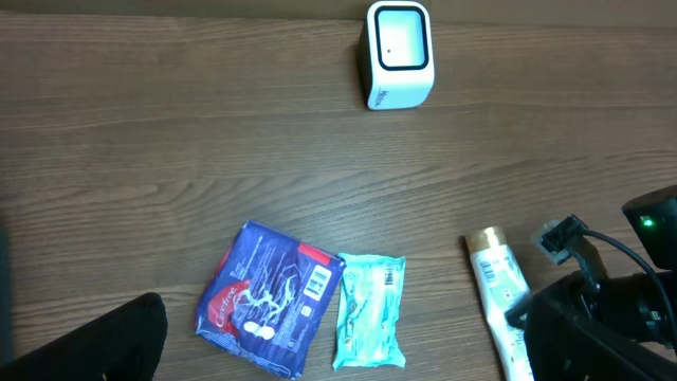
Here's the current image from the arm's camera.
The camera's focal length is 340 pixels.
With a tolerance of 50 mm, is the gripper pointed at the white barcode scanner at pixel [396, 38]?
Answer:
no
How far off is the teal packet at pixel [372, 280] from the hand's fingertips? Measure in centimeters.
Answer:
approximately 31.6 cm
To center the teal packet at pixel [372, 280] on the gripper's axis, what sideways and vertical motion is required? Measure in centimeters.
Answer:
right 3.8 cm, then down 19.8 cm
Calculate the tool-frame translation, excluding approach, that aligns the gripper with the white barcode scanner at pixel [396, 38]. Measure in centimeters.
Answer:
right 7.3 cm, then up 5.5 cm
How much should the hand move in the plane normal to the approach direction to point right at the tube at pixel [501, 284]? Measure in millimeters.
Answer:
right 195 mm, then down 210 mm
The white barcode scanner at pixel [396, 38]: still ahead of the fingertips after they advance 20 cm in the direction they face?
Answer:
yes
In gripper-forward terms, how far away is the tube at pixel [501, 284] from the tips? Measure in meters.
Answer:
approximately 0.252 m
